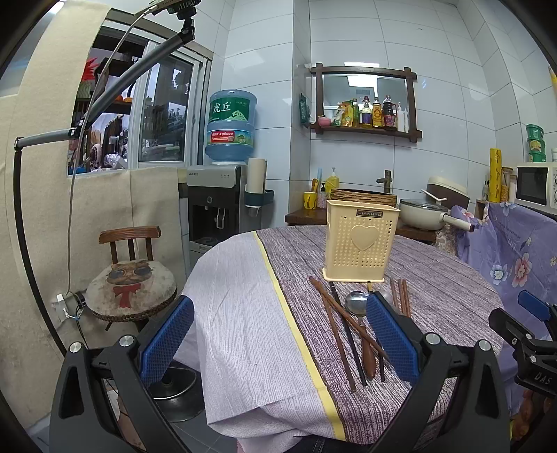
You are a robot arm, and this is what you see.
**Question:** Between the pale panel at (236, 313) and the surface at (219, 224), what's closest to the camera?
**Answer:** pale panel at (236, 313)

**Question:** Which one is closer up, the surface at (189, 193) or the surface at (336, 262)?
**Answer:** surface at (336, 262)

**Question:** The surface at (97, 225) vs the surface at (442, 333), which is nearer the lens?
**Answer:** surface at (442, 333)

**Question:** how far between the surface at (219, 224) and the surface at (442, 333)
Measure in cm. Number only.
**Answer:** 101

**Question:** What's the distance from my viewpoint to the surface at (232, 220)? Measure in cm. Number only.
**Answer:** 101

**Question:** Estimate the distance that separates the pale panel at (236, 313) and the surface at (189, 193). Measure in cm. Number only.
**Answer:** 91

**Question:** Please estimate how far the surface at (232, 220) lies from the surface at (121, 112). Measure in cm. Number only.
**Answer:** 85

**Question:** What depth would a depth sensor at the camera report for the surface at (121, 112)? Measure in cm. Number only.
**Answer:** 73

